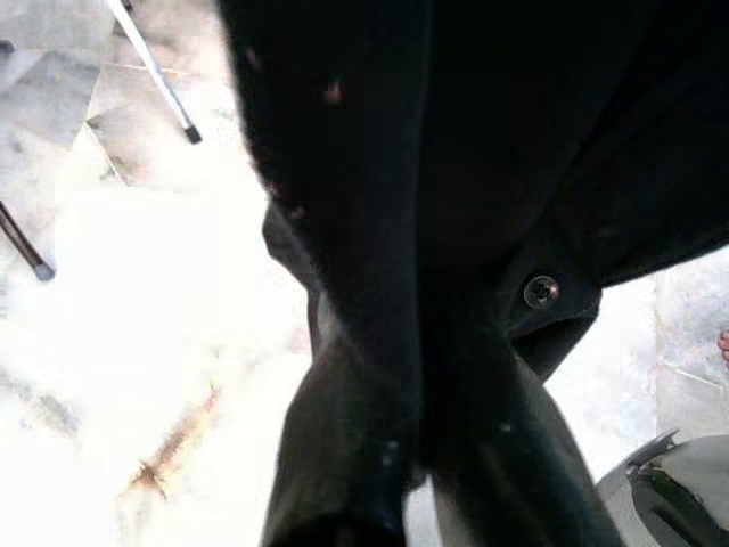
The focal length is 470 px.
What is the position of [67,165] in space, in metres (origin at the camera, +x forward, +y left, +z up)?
(0.921, 0.602, 0.216)

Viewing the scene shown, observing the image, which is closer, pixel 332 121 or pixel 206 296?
pixel 332 121

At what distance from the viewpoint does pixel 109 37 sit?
105.4 centimetres

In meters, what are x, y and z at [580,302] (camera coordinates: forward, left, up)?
(0.112, -0.051, -0.007)

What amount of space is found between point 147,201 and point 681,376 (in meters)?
0.998

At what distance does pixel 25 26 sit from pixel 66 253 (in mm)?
625

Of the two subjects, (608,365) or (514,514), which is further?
(608,365)

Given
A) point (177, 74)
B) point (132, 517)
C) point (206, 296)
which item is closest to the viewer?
point (132, 517)

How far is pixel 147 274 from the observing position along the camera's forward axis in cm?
83.1

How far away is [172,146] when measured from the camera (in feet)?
3.066

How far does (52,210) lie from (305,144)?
1018 mm

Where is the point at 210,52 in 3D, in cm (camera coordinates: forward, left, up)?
(103.2, 35.4, 49.5)

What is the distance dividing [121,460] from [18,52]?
0.942 m

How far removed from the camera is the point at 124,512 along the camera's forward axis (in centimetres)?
69.2

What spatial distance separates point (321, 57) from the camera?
61 mm

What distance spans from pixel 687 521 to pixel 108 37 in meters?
1.315

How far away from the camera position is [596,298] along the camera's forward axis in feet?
0.372

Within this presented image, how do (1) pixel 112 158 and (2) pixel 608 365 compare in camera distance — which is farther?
(1) pixel 112 158

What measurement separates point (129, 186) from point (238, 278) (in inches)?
12.03

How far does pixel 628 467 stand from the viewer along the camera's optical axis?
41.6 centimetres

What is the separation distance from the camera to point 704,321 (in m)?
0.789

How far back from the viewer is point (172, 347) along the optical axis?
782 millimetres

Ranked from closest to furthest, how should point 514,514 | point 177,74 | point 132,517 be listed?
point 514,514 → point 132,517 → point 177,74
